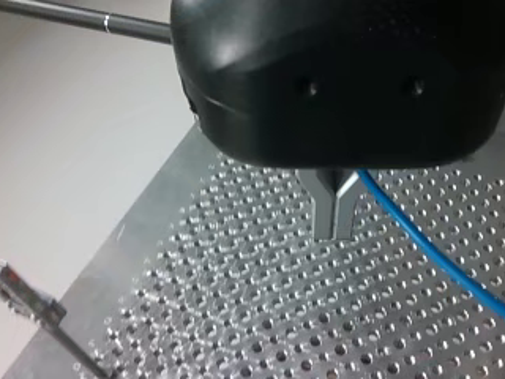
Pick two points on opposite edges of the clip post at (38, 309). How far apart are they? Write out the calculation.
Real size ≈ 1.8 cm
Endpoints: (30, 320), (50, 295)
Size in the image = √((50 - 30)² + (320 - 295)²) = 32 px
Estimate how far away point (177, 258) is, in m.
0.420
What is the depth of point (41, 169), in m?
0.512
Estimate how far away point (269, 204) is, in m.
0.455
